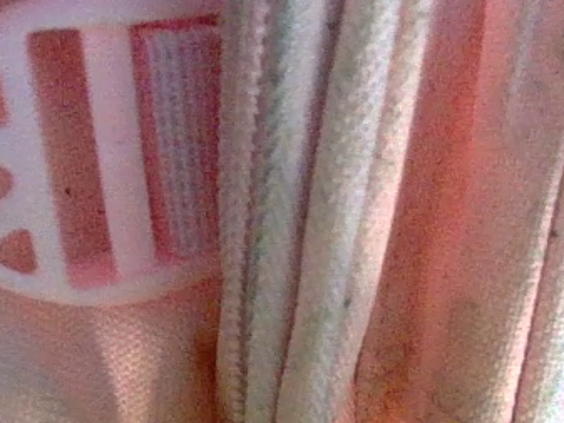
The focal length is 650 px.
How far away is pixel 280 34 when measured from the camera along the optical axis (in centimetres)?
6.4

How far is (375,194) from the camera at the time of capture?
7.1cm

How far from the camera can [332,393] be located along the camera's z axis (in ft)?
0.241

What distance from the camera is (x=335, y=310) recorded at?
0.071 metres

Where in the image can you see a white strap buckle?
[57,134]

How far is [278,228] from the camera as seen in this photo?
0.069 metres

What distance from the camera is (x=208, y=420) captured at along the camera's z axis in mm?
88

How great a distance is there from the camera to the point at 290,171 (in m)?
0.068

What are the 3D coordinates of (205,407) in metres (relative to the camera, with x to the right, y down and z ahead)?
(-0.010, 0.027, 0.087)

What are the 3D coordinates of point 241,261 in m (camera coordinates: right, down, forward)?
(-0.004, 0.006, 0.071)

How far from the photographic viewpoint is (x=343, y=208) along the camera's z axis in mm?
68
